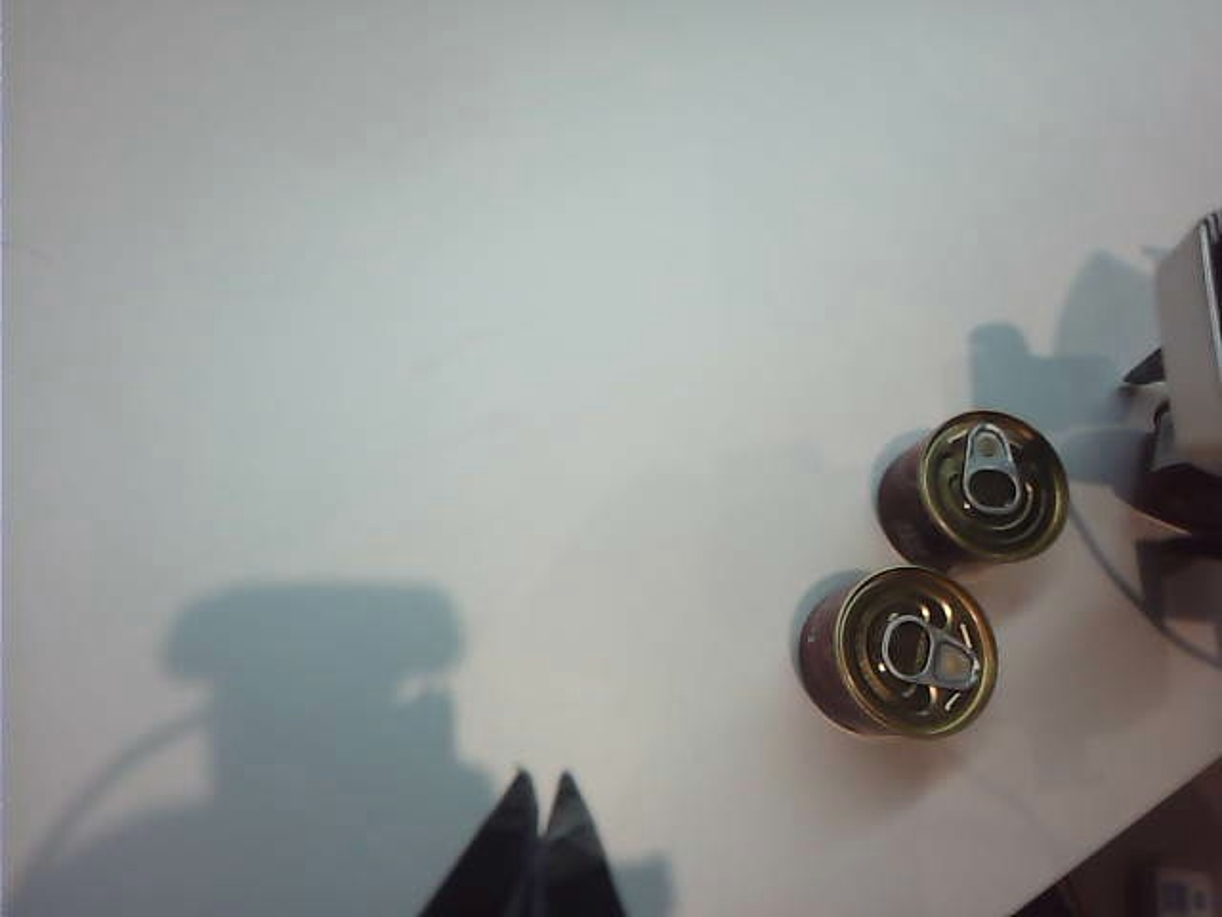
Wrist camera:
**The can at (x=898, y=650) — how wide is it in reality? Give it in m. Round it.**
0.06m

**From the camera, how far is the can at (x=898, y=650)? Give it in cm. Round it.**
28cm

